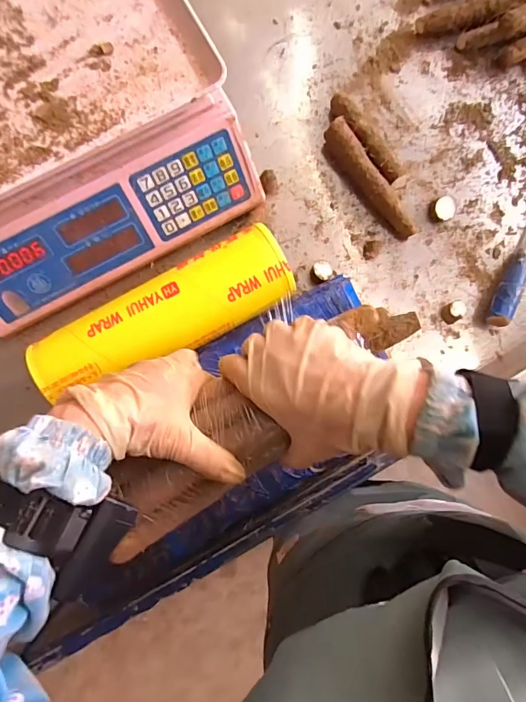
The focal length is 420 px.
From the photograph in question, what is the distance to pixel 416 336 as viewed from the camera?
1.597ft

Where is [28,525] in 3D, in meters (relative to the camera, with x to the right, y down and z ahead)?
(-0.137, 0.102, 0.244)

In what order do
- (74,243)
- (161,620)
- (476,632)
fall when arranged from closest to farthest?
(476,632) < (74,243) < (161,620)

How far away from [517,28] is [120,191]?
0.505 meters

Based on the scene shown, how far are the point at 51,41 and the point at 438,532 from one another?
1.788ft

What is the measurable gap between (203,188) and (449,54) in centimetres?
37.6

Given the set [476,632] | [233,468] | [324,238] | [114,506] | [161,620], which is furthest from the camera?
[161,620]

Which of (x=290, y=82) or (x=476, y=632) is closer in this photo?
(x=476, y=632)

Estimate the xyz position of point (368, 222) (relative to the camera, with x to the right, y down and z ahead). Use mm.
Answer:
(129, -156, 506)

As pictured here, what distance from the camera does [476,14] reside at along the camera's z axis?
0.519 m

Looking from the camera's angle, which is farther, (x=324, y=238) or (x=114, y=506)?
(x=324, y=238)

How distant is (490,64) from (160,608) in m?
1.452

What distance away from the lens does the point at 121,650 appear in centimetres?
120.4

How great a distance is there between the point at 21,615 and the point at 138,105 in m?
0.410

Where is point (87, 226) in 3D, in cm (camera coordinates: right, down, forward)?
(-18.2, -12.9, 43.1)

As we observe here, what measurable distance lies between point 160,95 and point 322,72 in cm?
25.2

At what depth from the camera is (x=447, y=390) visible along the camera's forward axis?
26.7 centimetres

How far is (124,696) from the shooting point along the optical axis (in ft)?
3.853

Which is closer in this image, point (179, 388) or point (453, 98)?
point (179, 388)

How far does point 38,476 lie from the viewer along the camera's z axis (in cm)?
24.4

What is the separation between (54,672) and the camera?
1.133 m

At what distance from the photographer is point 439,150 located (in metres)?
0.518

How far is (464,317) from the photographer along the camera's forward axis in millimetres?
495
